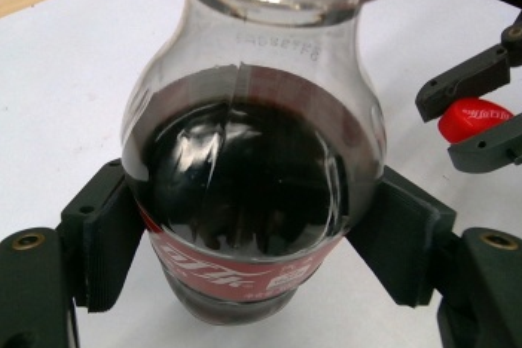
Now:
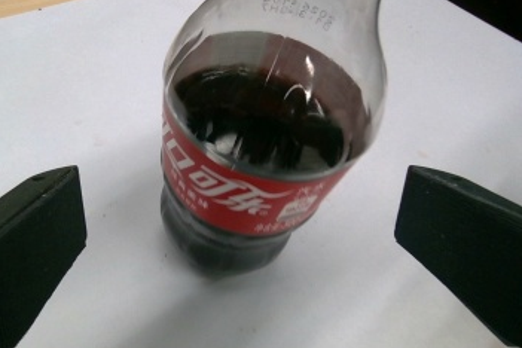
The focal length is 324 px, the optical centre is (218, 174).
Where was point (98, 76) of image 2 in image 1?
[86, 51]
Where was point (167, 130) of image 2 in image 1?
moved
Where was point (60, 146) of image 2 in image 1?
[64, 104]
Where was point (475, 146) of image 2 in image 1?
[397, 68]
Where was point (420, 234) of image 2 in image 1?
on the gripper
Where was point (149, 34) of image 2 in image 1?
[123, 14]
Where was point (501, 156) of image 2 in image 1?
[420, 74]
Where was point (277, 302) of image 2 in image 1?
hidden
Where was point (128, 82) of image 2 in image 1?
[110, 52]
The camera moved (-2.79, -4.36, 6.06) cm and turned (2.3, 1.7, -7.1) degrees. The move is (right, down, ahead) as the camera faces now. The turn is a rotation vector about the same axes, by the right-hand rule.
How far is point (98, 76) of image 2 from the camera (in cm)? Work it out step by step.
Same point in image 1: (86, 51)
Lens distortion: small
Corrected for the turn = (86, 51) rotated by (-2.3, -1.7, 7.1) degrees = (92, 48)
Shift in y = 48 - 76 = -28 px
Pixels from centre = 48 - 174 = -126 px
Depth = (focal length * move down - pixels from centre * move ahead) / shift = (324 * (-4.36) - (-126) * 6.06) / (-28) = (-1412.64 - (-763.56)) / (-28) = -649.08 / (-28) = 23.2 cm
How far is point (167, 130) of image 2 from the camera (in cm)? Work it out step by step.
Same point in image 1: it moved, so can't triangulate
Depth by eye: about 9.5 cm
